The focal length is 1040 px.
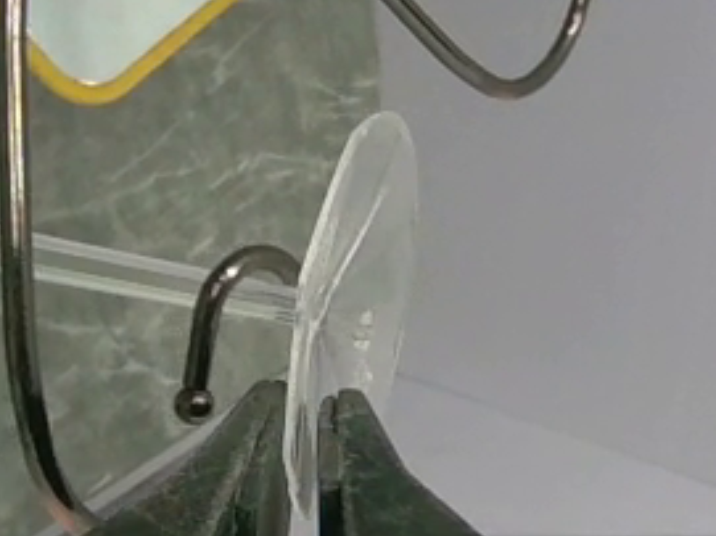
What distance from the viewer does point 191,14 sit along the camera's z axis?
1.269 ft

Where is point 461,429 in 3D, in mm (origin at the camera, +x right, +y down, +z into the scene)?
(70, 110, 706)

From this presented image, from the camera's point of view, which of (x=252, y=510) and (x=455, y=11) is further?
(x=455, y=11)

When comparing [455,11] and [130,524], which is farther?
[455,11]

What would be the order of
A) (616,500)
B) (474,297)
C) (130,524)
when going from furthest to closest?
1. (474,297)
2. (616,500)
3. (130,524)

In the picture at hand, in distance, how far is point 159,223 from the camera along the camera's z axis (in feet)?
1.900

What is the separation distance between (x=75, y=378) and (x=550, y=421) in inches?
12.47

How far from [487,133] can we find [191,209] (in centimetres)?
19.6

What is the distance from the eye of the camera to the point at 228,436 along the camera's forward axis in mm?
129

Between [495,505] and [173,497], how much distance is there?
0.550 meters

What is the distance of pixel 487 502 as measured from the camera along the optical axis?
25.04 inches

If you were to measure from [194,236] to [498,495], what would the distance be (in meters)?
0.245

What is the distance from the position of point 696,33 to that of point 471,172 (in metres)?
0.176

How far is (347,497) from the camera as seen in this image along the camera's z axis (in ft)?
0.336

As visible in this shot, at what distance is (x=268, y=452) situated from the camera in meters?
0.125

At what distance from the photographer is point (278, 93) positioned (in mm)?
629

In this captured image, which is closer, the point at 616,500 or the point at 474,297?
the point at 616,500

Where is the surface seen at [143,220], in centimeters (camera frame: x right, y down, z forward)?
(-11.7, -2.6, 56.8)

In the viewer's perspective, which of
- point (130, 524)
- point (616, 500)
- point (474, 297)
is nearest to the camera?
point (130, 524)

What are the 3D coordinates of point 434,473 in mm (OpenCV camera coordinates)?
(49, 133, 668)

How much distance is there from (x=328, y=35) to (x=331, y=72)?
0.076 ft

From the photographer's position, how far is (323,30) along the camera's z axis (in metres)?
0.650

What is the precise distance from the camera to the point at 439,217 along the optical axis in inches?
27.83
